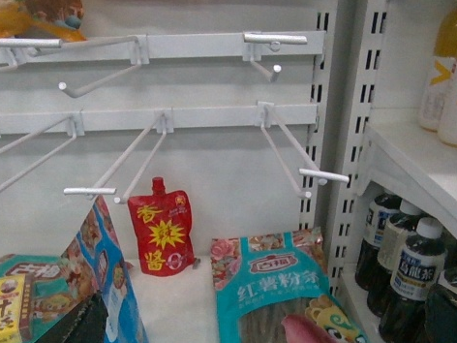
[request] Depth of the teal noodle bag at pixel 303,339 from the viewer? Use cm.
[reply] 48.0cm.
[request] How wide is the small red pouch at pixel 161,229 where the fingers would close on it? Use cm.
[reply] 9.5cm.
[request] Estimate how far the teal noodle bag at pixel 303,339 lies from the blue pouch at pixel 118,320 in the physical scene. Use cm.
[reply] 22.3cm.
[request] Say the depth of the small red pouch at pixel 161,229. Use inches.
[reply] 25.3in.
